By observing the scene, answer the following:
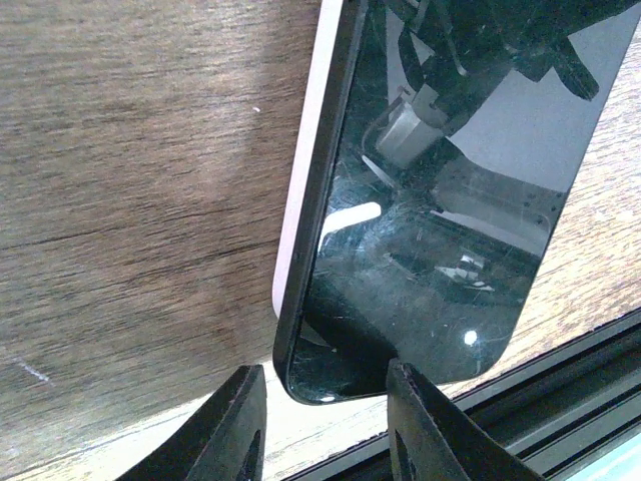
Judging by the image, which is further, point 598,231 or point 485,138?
point 598,231

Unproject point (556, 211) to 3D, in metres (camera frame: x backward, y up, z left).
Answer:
(-0.098, 0.008, -0.059)

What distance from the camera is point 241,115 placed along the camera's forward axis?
0.257ft

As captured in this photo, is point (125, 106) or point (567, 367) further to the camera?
point (567, 367)

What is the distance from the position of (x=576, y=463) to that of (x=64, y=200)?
265mm

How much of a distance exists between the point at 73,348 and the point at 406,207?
7.5cm

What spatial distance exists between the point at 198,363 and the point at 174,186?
1.73 inches

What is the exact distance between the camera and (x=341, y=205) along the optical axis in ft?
0.243

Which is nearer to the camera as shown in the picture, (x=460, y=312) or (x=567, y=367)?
(x=460, y=312)

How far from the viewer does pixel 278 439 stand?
0.116 m

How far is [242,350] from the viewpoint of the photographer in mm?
99

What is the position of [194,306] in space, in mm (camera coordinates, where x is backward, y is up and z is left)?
(-89, -14, 30)

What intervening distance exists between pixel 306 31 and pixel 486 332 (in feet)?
0.280

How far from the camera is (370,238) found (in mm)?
79

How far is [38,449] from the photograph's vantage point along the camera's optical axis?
0.285ft

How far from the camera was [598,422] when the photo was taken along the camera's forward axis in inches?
8.06

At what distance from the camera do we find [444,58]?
71 millimetres
